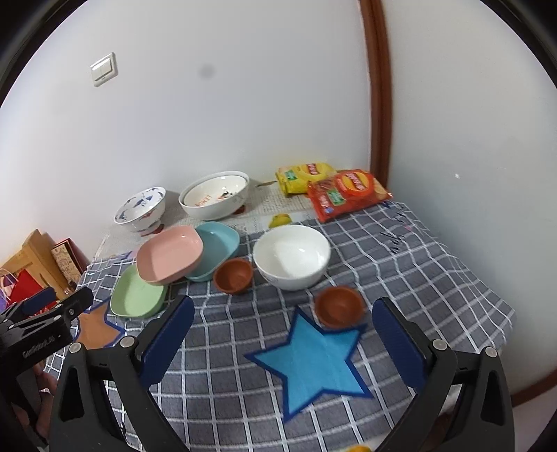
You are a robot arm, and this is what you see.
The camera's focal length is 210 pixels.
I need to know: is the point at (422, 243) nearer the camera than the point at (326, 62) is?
Yep.
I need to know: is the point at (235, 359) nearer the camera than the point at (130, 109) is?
Yep.
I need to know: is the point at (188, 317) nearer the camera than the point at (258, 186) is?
Yep.
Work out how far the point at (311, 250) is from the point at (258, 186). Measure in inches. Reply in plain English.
It's about 13.9 inches.
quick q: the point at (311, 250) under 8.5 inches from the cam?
Nope.
